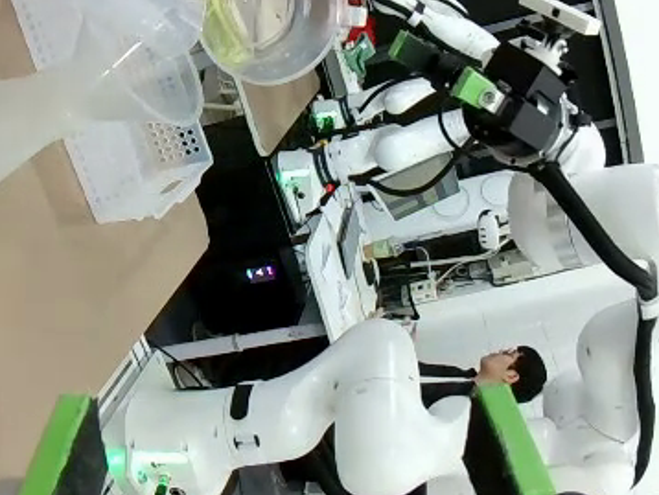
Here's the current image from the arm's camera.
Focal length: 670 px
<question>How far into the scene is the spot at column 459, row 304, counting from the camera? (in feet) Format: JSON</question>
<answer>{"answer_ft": 15.3}</answer>
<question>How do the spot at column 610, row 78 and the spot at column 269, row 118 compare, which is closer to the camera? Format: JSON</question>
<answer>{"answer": "spot at column 269, row 118"}</answer>
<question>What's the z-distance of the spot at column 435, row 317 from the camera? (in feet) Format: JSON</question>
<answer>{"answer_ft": 15.1}</answer>
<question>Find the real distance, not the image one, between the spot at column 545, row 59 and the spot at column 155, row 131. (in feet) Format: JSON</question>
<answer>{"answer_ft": 1.6}</answer>
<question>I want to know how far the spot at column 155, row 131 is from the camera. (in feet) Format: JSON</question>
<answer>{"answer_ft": 2.7}</answer>
